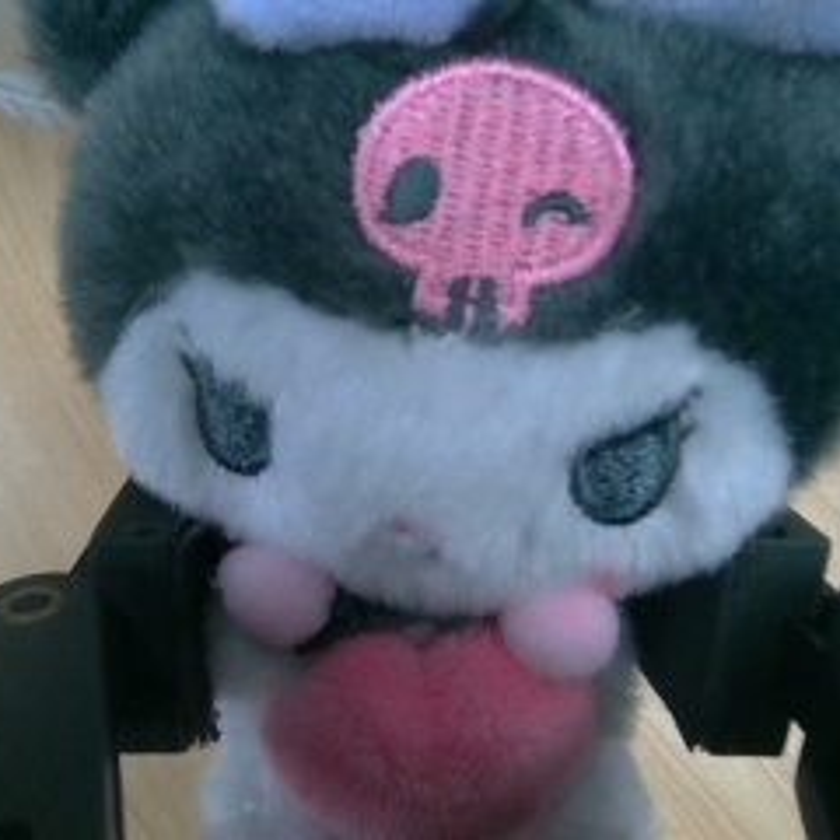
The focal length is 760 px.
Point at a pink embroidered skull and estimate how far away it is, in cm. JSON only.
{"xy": [491, 159], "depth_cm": 5.8}
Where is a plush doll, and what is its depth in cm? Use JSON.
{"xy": [495, 257], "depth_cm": 6.0}
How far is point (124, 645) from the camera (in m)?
0.075
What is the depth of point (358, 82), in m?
0.058
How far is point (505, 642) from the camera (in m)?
0.073
